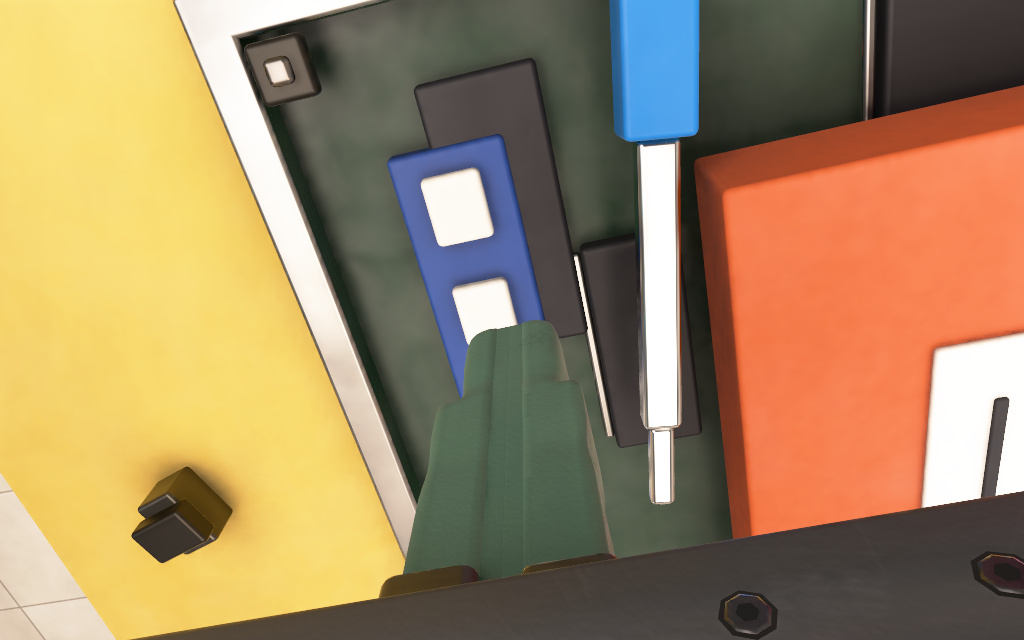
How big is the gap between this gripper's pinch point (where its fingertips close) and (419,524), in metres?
0.064

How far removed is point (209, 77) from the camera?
0.196m

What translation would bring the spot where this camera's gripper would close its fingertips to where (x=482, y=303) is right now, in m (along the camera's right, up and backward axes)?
(-0.012, 0.016, -0.079)

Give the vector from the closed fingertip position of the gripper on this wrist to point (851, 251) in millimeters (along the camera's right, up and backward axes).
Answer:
(90, 28, -22)

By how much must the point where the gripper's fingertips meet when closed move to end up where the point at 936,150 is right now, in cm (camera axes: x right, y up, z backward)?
(10.4, 5.2, -0.9)

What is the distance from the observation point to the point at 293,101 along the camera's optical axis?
197mm

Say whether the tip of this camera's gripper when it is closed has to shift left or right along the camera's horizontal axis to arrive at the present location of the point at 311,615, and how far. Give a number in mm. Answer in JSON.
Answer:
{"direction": "left", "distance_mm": 22}

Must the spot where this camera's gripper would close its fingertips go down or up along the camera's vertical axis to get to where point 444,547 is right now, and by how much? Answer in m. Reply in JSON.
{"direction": "down", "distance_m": 0.021}

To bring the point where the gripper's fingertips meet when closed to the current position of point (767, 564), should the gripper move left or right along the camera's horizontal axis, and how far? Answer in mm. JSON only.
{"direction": "right", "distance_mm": 21}

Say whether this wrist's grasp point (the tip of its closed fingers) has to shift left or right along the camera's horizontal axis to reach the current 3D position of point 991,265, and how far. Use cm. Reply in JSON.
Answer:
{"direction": "right", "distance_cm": 12.8}

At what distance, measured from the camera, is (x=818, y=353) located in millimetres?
190

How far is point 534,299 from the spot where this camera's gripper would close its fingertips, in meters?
0.086

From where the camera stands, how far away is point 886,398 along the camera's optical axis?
197 millimetres

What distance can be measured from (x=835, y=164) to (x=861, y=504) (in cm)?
11.9

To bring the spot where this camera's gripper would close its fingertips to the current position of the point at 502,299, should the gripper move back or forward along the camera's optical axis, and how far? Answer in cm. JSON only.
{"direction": "forward", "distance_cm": 7.8}

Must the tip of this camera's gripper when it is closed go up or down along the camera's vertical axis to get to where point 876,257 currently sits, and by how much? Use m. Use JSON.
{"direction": "up", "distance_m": 0.027}

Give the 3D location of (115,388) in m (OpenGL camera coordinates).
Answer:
(-0.171, -0.029, -0.279)

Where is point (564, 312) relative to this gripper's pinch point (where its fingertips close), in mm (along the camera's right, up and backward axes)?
(18, 13, -88)

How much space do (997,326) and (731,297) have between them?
77 mm

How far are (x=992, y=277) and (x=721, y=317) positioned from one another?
0.235 ft
